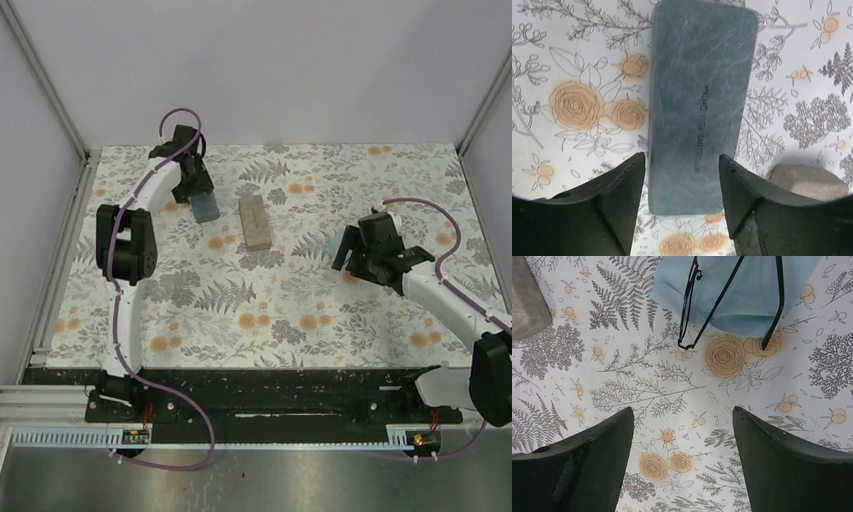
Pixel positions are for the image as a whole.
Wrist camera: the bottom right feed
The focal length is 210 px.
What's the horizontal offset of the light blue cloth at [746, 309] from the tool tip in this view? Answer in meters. right by 0.058m
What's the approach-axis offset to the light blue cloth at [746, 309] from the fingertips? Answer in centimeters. approximately 9.3cm
